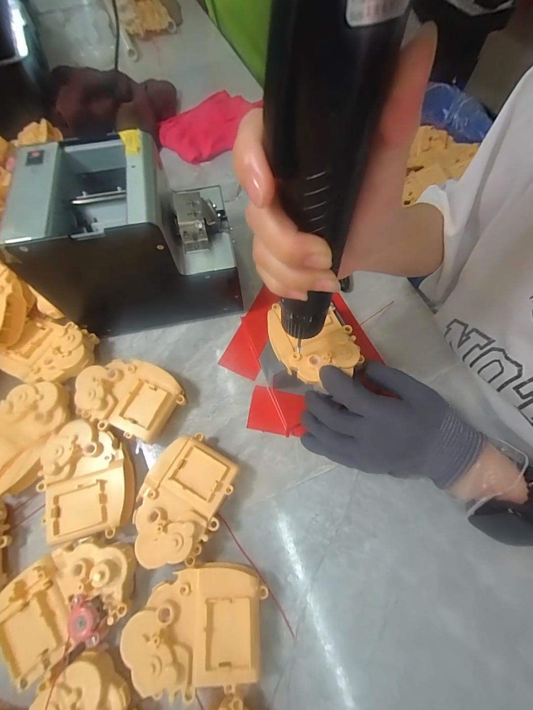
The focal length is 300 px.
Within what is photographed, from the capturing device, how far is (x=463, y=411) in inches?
12.13

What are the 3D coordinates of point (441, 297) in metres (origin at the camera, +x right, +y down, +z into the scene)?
(0.201, -0.066, 0.340)

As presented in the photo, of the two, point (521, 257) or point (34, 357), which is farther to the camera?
point (34, 357)

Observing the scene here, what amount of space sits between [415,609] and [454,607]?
3.1 cm

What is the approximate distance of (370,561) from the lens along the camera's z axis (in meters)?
0.25

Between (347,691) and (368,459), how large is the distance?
0.17 m

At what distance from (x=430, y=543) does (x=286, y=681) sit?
0.16 meters

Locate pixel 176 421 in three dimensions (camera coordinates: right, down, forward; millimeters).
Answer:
(-95, 70, 311)

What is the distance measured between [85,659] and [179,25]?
1.09 m

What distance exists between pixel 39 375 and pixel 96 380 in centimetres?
6.7

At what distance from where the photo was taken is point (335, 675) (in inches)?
8.86

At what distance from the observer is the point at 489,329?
26.4 centimetres

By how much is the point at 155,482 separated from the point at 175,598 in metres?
0.09

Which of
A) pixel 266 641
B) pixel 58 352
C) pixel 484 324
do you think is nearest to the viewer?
pixel 266 641

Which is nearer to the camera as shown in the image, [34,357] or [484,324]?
[484,324]

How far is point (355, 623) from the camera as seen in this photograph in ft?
0.78

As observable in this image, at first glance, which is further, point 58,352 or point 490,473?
point 58,352

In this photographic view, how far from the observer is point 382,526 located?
0.27 metres

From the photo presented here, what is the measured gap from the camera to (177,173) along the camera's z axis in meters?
0.43

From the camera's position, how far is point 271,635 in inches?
9.26

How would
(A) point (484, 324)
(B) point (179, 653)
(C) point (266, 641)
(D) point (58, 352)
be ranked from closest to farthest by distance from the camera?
(B) point (179, 653) < (C) point (266, 641) < (A) point (484, 324) < (D) point (58, 352)

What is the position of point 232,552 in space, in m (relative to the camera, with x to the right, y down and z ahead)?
(-0.030, 0.174, 0.260)

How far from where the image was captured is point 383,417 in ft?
0.79
